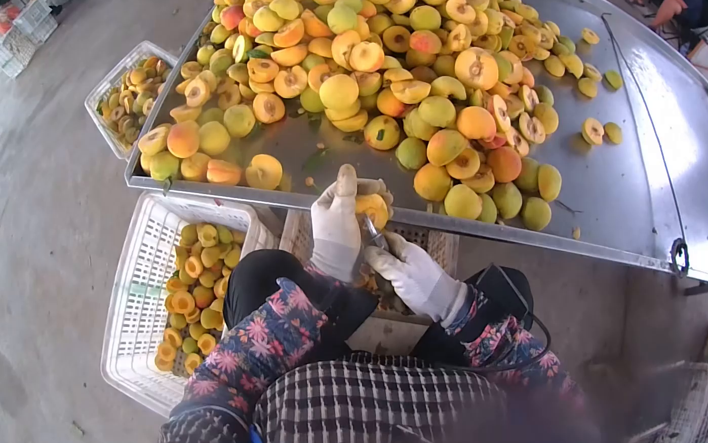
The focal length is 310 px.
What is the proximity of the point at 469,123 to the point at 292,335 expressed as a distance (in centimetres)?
39.5

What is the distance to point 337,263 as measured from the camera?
1.153ft

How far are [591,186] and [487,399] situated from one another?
1.679 feet

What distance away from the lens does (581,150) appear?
53.1 cm

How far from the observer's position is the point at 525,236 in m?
0.433

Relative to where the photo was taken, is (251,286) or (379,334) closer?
(251,286)

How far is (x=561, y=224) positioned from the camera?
49.0 cm

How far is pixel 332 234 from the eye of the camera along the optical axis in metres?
0.346

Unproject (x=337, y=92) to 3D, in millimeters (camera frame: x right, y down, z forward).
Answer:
(-25, -216, 491)

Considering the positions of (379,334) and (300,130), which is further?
(379,334)

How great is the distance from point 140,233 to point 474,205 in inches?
30.32

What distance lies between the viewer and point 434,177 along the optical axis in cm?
49.3

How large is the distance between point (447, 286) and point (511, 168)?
266 mm

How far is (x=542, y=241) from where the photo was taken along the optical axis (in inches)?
17.10

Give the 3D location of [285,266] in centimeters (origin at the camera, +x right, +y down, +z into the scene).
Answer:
(-10.8, 7.0, 48.2)

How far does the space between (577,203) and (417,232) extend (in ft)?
1.555

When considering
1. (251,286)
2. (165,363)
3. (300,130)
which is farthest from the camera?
(165,363)

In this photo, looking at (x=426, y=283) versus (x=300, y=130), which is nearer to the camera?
(x=426, y=283)

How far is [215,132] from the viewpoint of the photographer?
50.7 centimetres

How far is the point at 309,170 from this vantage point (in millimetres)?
542

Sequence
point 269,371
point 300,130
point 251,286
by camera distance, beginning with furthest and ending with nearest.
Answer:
point 300,130
point 251,286
point 269,371

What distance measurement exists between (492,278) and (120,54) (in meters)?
2.165

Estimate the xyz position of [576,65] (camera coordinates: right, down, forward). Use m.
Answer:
(0.574, -0.402, 0.569)
